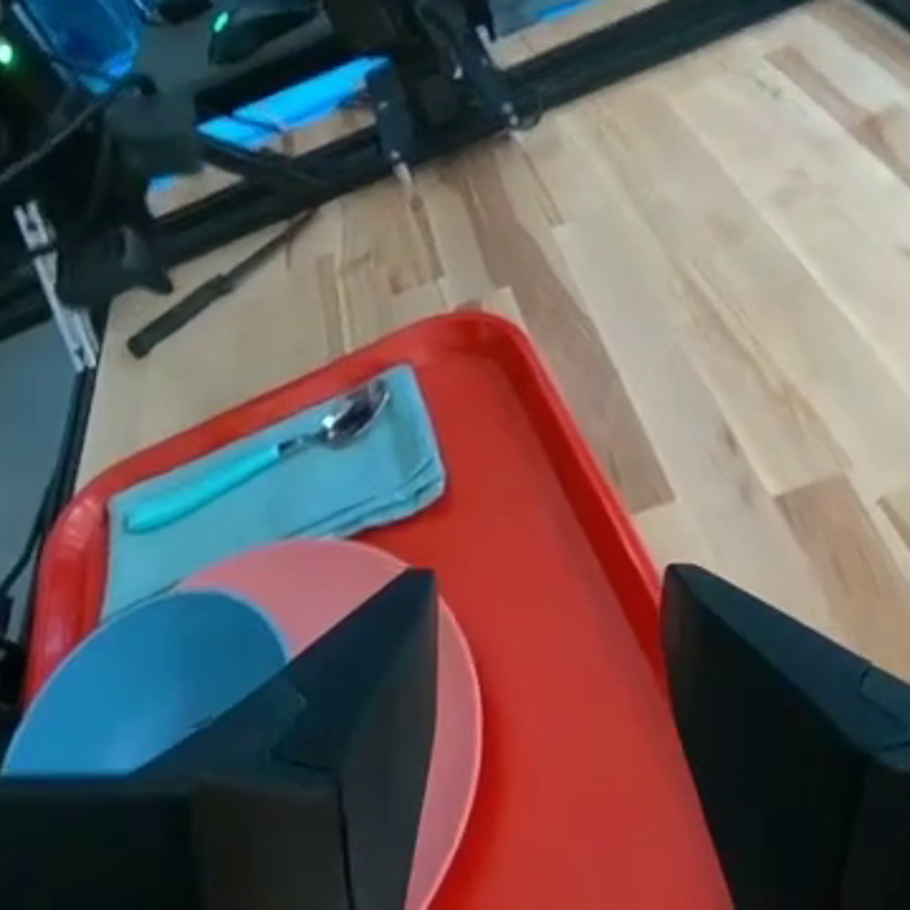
- whats the distance to the spoon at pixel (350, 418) from the gripper fingers
- 44.9 cm
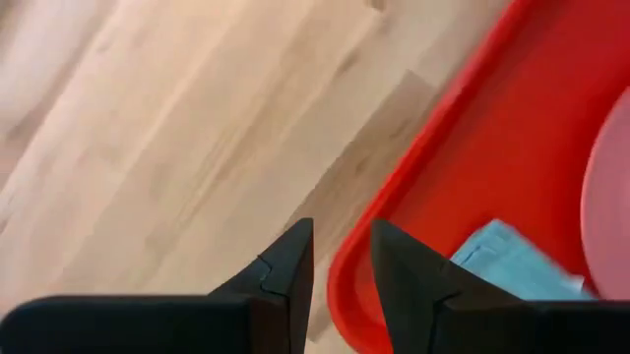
- whats the distance to the pink plate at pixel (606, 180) from the gripper fingers
- 22.9 cm
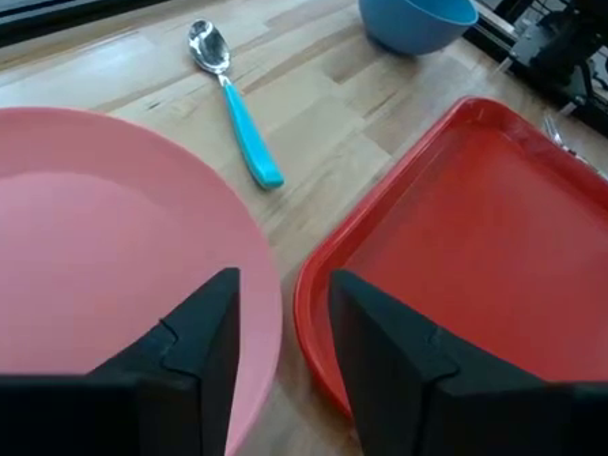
- whats the distance to the pink plate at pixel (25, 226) from the gripper fingers
- 20.8 cm
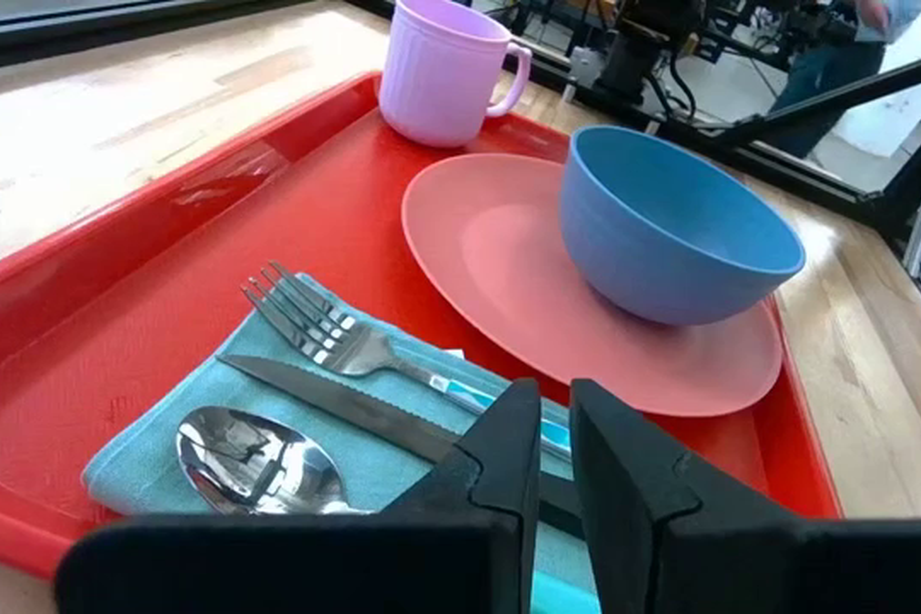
- whats the distance to the spoon from the gripper fingers
- 11.9 cm
